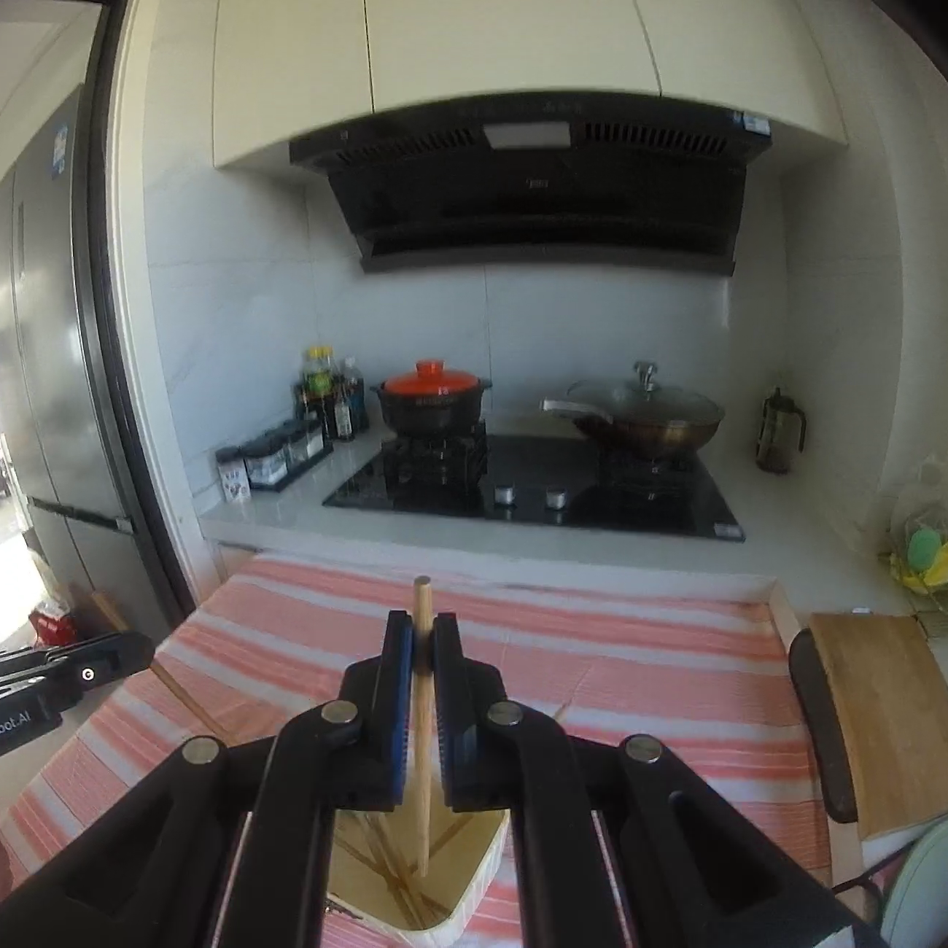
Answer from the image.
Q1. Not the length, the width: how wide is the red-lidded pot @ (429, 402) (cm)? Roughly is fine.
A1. It's about 20 cm across.

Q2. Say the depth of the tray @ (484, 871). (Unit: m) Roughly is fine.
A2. About 0.21 m.

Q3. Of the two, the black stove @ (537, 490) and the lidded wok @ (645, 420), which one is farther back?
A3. the black stove

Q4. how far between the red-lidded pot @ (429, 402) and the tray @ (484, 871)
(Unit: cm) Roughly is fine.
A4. Roughly 75 cm.

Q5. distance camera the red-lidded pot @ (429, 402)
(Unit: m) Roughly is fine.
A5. Depth: 0.83 m.

